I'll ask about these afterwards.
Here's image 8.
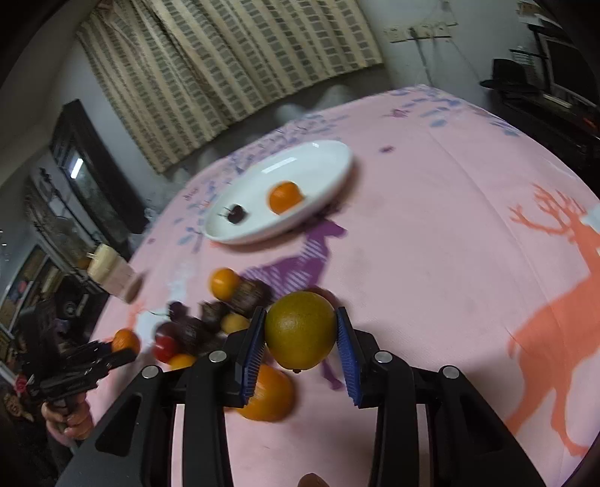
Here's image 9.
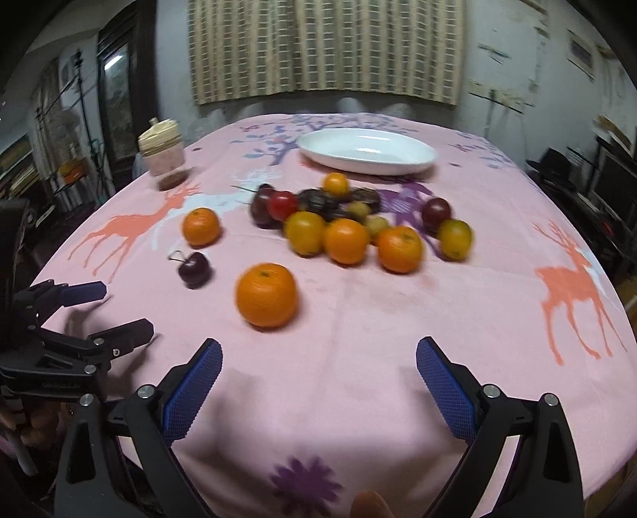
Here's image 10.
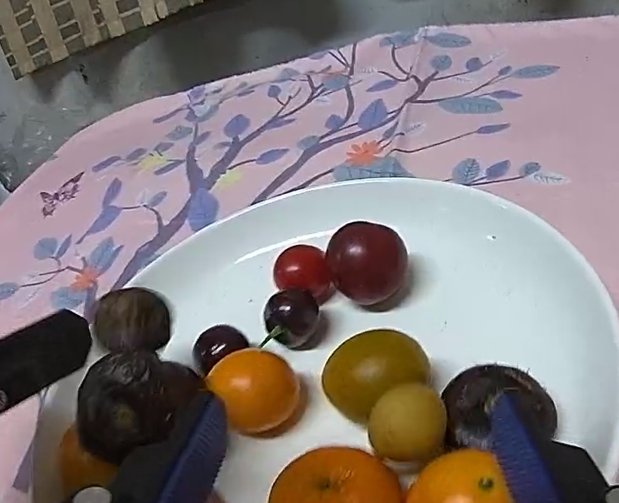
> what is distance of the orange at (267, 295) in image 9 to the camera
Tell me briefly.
I'd estimate 151 millimeters.
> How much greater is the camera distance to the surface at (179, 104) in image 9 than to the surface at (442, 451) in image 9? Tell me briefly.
That's about 1042 millimeters.
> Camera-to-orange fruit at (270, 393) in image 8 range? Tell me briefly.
Around 126 millimeters.
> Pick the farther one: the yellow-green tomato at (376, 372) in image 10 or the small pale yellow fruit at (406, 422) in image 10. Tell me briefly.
The yellow-green tomato, it's more distant.
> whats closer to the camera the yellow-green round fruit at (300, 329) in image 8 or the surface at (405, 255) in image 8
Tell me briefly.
Looks like the yellow-green round fruit at (300, 329) in image 8.
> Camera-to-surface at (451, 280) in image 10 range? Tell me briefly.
Somewhere near 238 millimeters.
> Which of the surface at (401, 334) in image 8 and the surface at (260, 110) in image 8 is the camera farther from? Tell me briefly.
That's the surface at (260, 110) in image 8.
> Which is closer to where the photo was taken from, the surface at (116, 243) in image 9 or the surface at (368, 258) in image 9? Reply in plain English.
The surface at (368, 258) in image 9, by the look of it.
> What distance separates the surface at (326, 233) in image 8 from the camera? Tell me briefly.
I'd estimate 248 millimeters.
